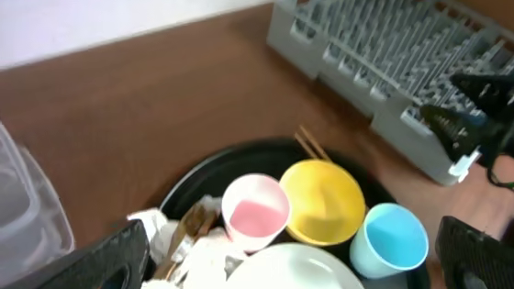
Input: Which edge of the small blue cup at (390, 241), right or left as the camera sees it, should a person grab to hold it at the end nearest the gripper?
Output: Left
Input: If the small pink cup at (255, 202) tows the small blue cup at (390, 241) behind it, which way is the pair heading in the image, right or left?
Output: Left
